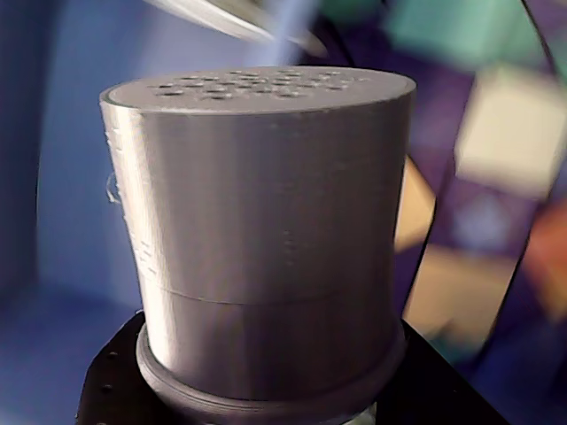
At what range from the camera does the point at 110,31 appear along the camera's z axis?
31.4cm

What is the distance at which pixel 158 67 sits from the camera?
1.036ft

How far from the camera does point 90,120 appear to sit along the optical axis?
13.16 inches

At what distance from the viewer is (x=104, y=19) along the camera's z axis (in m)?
0.313

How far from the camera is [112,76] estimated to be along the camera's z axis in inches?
12.72
